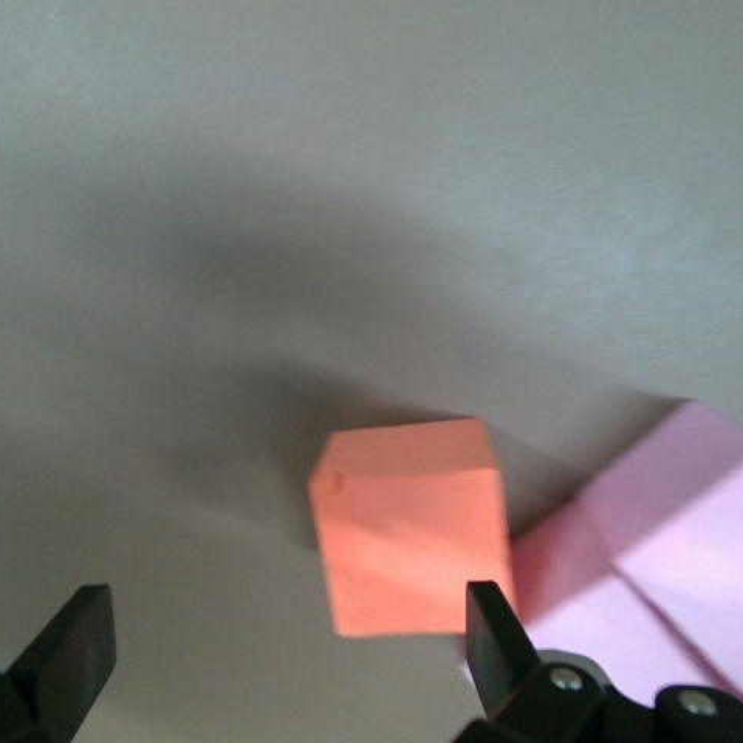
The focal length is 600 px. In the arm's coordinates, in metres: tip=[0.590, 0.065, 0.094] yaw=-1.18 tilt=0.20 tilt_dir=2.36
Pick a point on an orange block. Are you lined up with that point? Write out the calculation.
Orange block: pixel (407, 496)
Spot straight below the gripper: (319, 527)
Offset right in the image ~ 0.030 m
Offset up in the image ~ 0.013 m
Image right, in the arm's axes = (cos(yaw), sin(yaw)) = (cos(-1.18), sin(-1.18)) = (0.381, -0.925)
Image up, in the arm's axes = (-sin(yaw), cos(yaw)) = (0.925, 0.381)
Move = offset right * image right + offset up * image up = 0.030 * (0.381, -0.925) + 0.013 * (0.925, 0.381) = (0.023, -0.023) m
Target = tip + move = (0.590, 0.065) + (0.023, -0.023) = (0.613, 0.042) m
Length of the move = sqrt(0.023**2 + (-0.023)**2) = 0.033 m
Lined up (within 0.02 m)? 0.033 >= 0.02, so no
